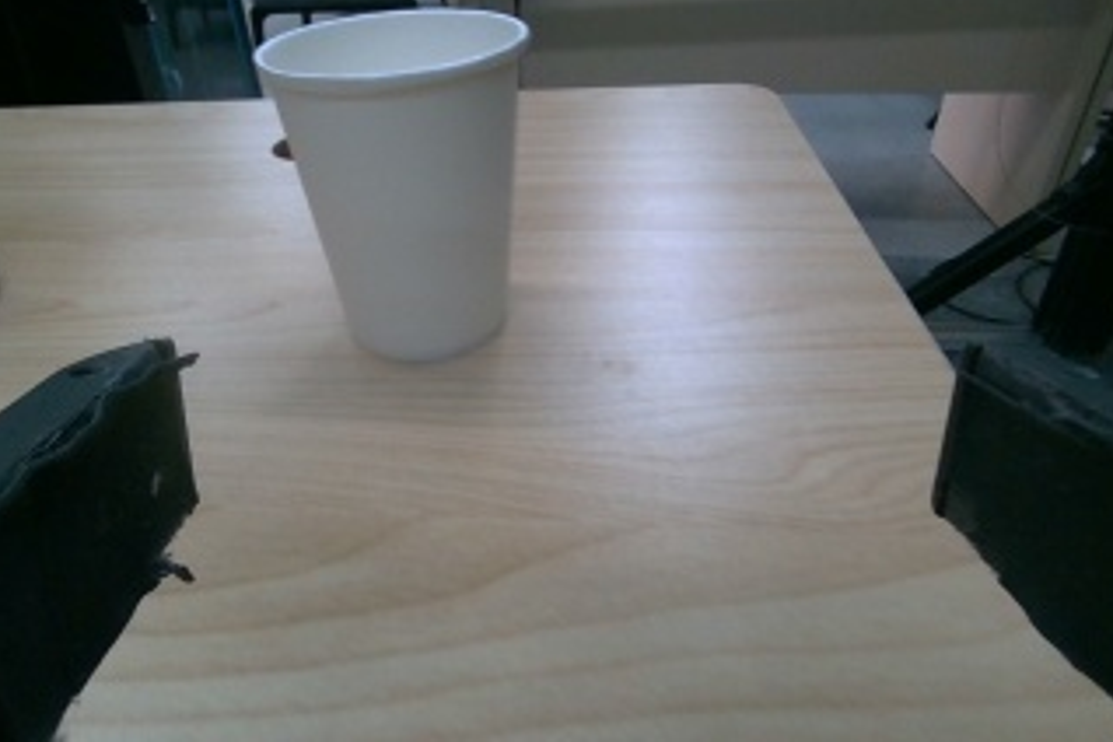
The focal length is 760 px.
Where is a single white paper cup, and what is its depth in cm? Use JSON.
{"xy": [400, 176], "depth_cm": 19.7}
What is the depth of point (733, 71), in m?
1.460
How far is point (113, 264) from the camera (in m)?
0.304
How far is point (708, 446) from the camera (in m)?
0.197
